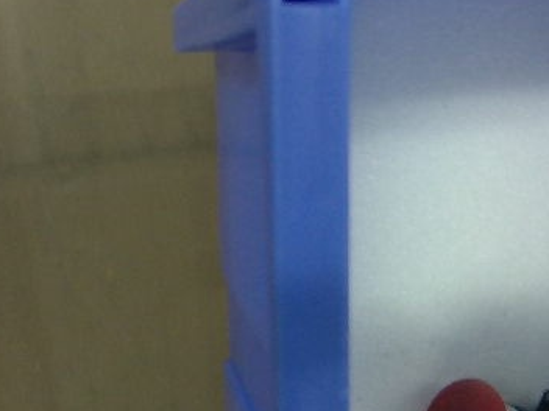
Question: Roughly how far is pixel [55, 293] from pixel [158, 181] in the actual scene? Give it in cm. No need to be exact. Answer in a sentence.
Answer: The distance separating pixel [55, 293] and pixel [158, 181] is roughly 7 cm.

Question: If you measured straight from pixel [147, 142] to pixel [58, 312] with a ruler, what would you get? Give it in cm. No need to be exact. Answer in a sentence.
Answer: The direct distance between pixel [147, 142] and pixel [58, 312] works out to 8 cm.

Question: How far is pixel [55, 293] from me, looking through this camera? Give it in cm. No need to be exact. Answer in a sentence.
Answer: The camera sees pixel [55, 293] at a depth of 31 cm.

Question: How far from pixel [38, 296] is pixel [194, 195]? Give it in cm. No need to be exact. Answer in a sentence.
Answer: The direct distance between pixel [194, 195] and pixel [38, 296] works out to 8 cm.

